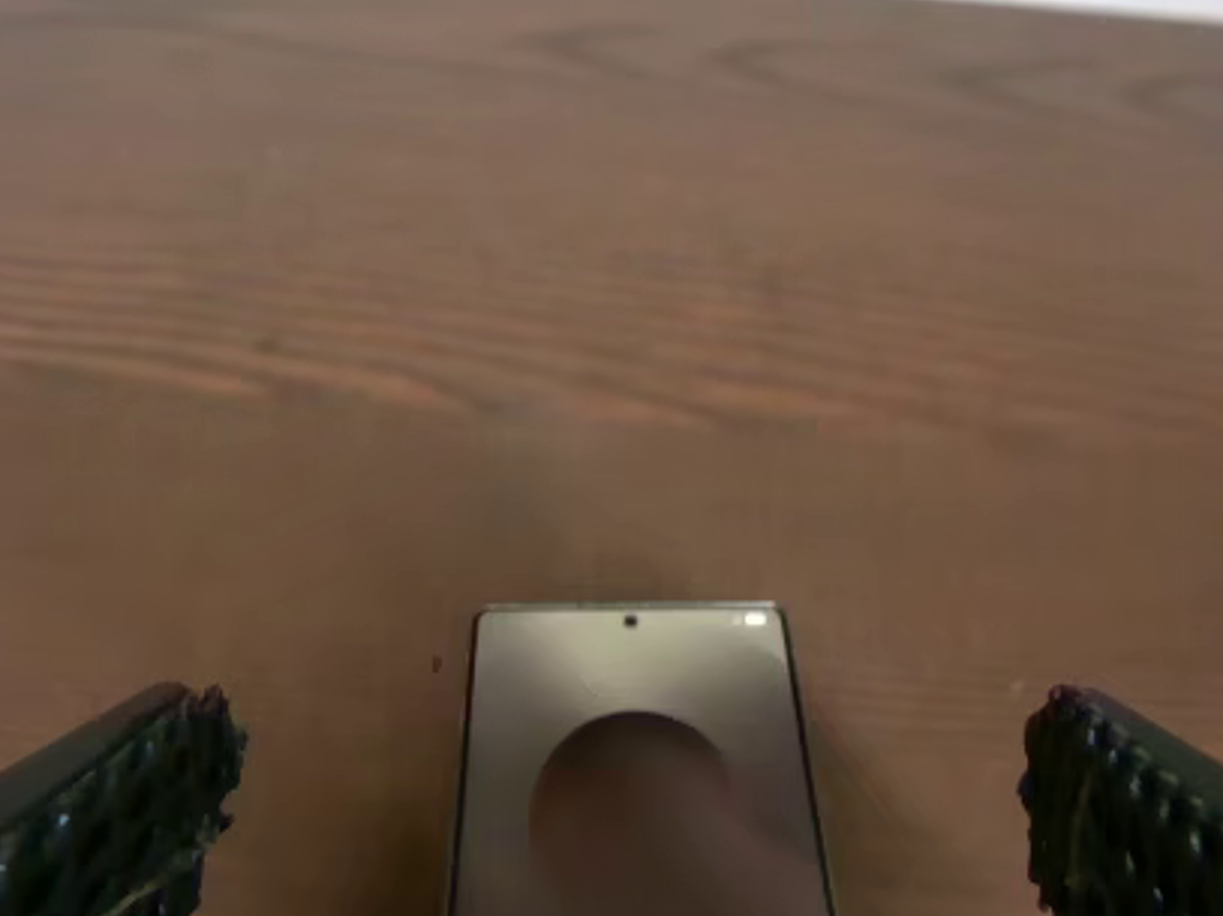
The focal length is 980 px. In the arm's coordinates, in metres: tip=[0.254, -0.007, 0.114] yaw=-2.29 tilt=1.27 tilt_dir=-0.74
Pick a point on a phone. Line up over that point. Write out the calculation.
Phone: pixel (635, 830)
Where the gripper would land: below the image
Offset right in the image ≈ 0.010 m
Offset up in the image ≈ 0.039 m
Image right, in the arm's axes = (cos(yaw), sin(yaw)) = (cos(-2.29), sin(-2.29)) = (-0.659, -0.752)
Image up, in the arm's axes = (-sin(yaw), cos(yaw)) = (0.752, -0.659)
Move = offset right * image right + offset up * image up = 0.010 * (-0.659, -0.752) + 0.039 * (0.752, -0.659) = (0.023, -0.033) m
Goal = tip + move = (0.254, -0.007) + (0.023, -0.033) = (0.277, -0.040) m
Length of the move = sqrt(0.023^2 + (-0.033)^2) = 0.040 m
Lined up to begin with (within 0.02 m)? 0.040 >= 0.02, so no
